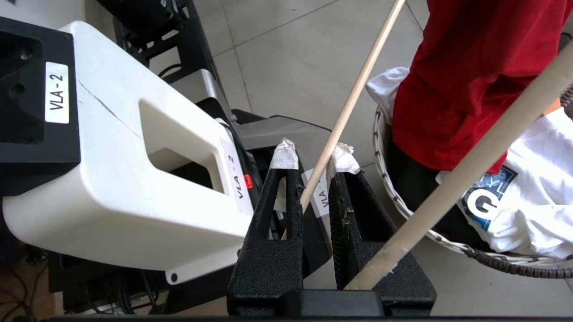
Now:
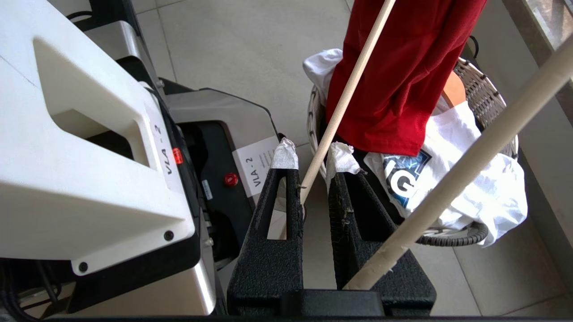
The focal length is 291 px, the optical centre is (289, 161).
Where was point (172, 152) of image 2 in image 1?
[243, 178]
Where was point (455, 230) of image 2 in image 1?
[555, 259]
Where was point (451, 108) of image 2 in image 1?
[542, 117]
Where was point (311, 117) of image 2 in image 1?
[376, 137]
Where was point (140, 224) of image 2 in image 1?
[216, 243]
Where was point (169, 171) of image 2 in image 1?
[240, 196]
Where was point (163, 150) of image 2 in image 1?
[235, 177]
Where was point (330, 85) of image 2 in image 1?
[394, 103]
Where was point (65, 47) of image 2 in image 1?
[159, 102]
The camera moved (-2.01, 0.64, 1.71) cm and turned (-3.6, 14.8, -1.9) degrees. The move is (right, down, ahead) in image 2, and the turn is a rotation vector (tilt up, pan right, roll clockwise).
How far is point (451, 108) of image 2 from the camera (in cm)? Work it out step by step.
Match in image 1: (542, 117)
Lens distortion: small
Without the rotation = (542, 117) rotated by (3.6, -14.8, 1.9) degrees = (435, 113)
Disparity in x = 435 − 451 = -16 px
Pixels from centre = 435 − 289 = 146 px
Depth = (focal length × move right − pixels from centre × move ahead) / disparity = (291 × (-2.01) − 146 × 1.71) / (-16) = (-584.91 − 249.66) / (-16) = -834.57 / (-16) = 52.2 cm
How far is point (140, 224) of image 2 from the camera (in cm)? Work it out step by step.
Match in image 1: (216, 243)
Lens distortion: small
Without the rotation = (216, 243) rotated by (3.6, -14.8, 1.9) degrees = (128, 227)
Disparity in x = 128 − 140 = -12 px
Pixels from centre = 128 − 289 = -161 px
Depth = (focal length × move right − pixels from centre × move ahead) / disparity = (291 × (-2.01) − (-161) × 1.71) / (-12) = (-584.91 − (-275.31)) / (-12) = -309.6 / (-12) = 25.8 cm
